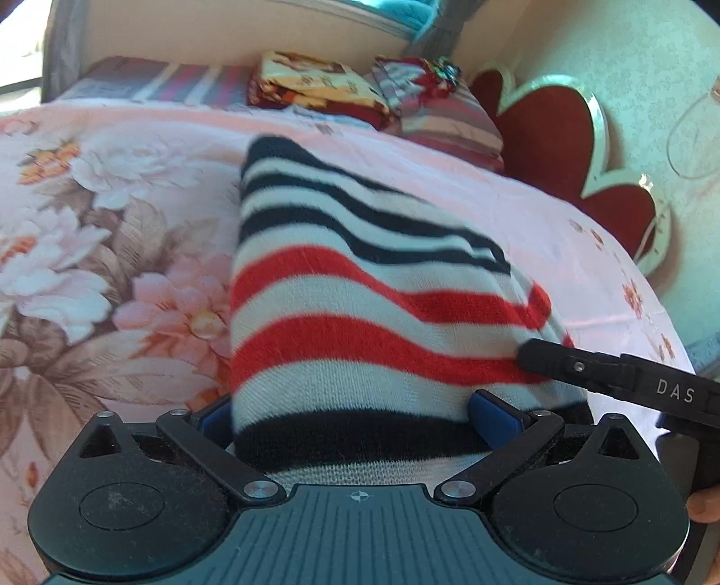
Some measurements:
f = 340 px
closer to camera: pixel x=75, y=283 or pixel x=553, y=189?
Pixel x=75, y=283, I think.
How far off is pixel x=420, y=200 from whoever took this picture?
0.239 metres from the camera.
Pixel x=387, y=80 from pixel x=594, y=68, distance?
0.957 metres
